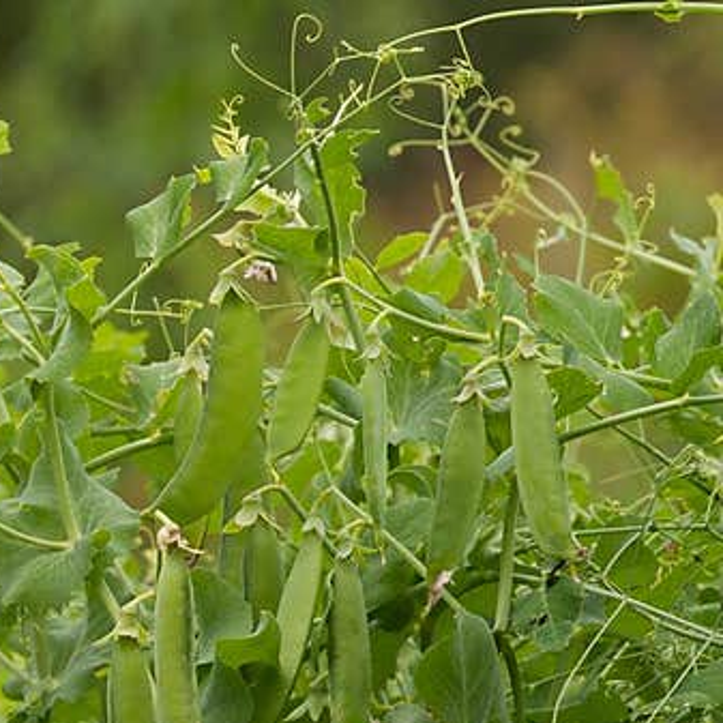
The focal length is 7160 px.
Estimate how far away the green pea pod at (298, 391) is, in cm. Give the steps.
Endpoints: (318, 323), (276, 461)
Real span ≈ 4.7 cm
Span in the image = √((318 - 276)² + (461 - 323)²) = 144 px
Depth = focal length × real span / span in the image = 7160 × 4.7 / 144 = 233.7 cm
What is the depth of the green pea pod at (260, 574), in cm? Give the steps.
Endpoints: (257, 522), (267, 612)
Real span ≈ 3.1 cm
Span in the image = √((267 - 257)² + (612 - 522)²) = 91 px
Depth = focal length × real span / span in the image = 7160 × 3.1 / 91 = 243.9 cm
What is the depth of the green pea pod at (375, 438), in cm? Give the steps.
Endpoints: (371, 359), (379, 518)
Real span ≈ 5.3 cm
Span in the image = √((379 - 371)² + (518 - 359)²) = 159 px
Depth = focal length × real span / span in the image = 7160 × 5.3 / 159 = 238.7 cm
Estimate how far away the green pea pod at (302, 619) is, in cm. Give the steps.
Endpoints: (316, 534), (281, 681)
Real span ≈ 4.9 cm
Span in the image = √((316 - 281)² + (681 - 534)²) = 151 px
Depth = focal length × real span / span in the image = 7160 × 4.9 / 151 = 232.3 cm
